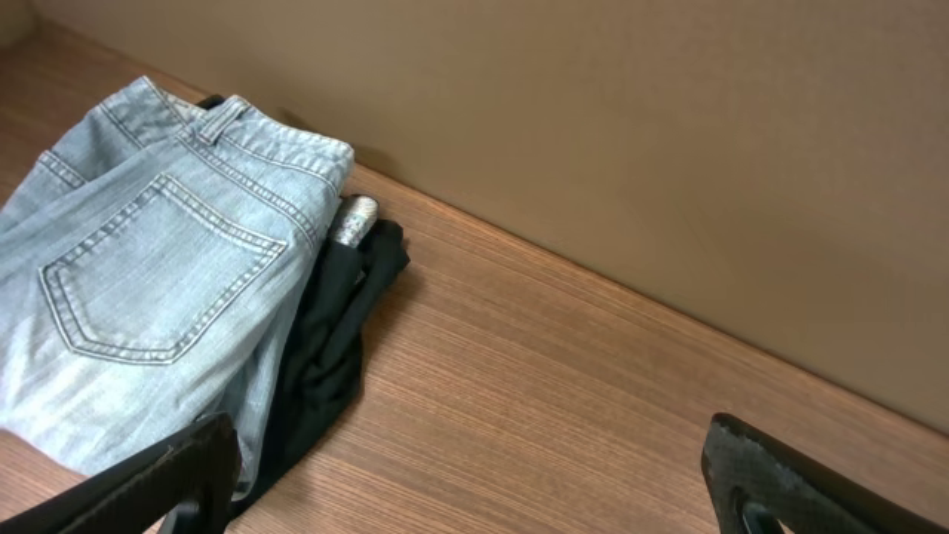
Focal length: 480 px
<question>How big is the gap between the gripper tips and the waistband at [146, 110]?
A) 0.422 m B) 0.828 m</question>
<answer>A</answer>
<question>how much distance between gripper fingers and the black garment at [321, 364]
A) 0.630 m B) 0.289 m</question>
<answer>B</answer>
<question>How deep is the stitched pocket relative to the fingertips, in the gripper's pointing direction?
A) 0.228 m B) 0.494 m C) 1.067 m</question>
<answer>A</answer>
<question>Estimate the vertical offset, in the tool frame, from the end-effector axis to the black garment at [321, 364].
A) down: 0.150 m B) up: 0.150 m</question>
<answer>A</answer>
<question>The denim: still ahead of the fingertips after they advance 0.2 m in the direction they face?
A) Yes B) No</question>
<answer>A</answer>
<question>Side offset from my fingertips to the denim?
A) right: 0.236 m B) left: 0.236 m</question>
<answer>B</answer>
